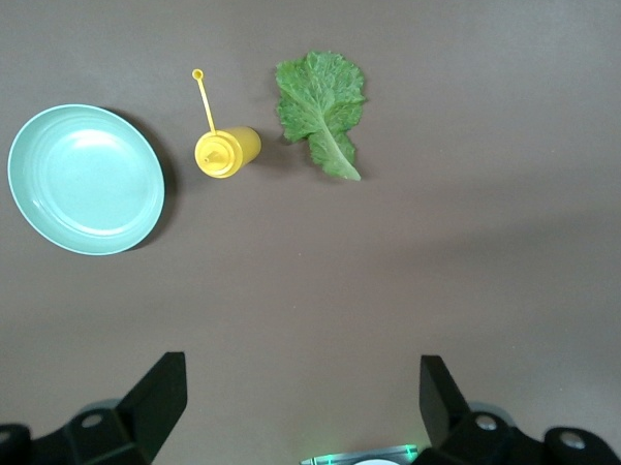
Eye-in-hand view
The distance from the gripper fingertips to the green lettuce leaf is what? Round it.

40 cm

